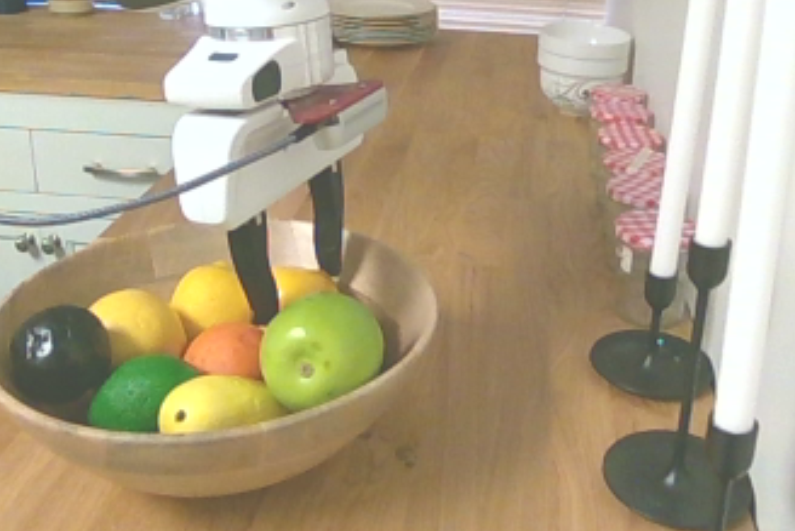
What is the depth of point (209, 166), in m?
0.608
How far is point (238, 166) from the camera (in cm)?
62.7
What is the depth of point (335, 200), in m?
0.758
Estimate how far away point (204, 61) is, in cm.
62.9
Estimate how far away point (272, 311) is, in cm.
68.9
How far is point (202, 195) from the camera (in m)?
0.615
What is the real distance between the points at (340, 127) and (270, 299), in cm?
14.4
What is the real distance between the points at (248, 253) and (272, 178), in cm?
5.7
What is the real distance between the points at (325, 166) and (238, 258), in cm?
10.6
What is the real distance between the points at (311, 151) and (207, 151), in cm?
11.1
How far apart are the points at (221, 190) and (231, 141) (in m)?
0.032
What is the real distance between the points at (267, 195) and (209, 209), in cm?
5.3
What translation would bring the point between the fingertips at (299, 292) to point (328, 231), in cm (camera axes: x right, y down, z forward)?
2.0, -4.5, 2.2
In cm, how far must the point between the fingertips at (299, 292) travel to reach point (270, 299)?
5.5
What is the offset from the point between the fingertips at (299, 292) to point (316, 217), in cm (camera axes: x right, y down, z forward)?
1.0, -5.7, 2.2
